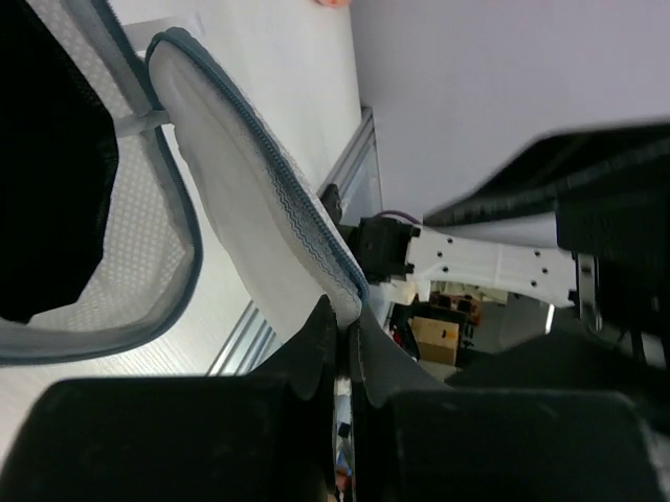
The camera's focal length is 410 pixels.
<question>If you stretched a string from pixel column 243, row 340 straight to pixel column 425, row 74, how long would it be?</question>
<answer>They're about 20.4 inches apart.</answer>
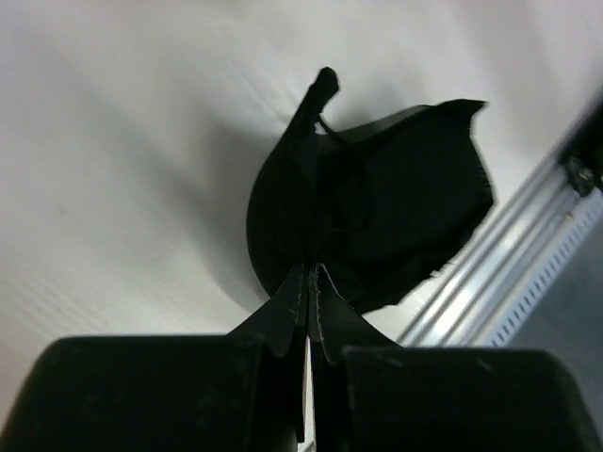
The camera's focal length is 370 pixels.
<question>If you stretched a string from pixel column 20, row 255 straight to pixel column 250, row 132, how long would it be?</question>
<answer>They're about 6.2 inches apart.</answer>
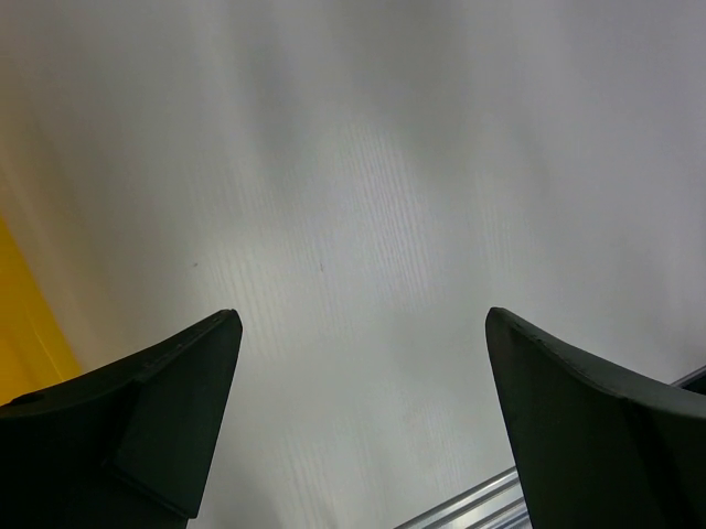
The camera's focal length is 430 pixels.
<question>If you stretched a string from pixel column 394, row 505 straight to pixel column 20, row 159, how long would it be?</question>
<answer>They're about 15.6 inches apart.</answer>
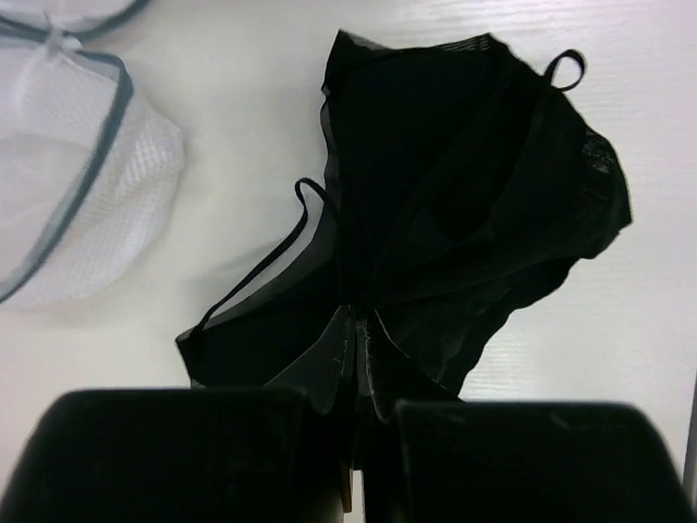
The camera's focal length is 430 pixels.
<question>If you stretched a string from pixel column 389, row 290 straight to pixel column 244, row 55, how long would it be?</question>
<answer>They're about 6.5 inches apart.</answer>
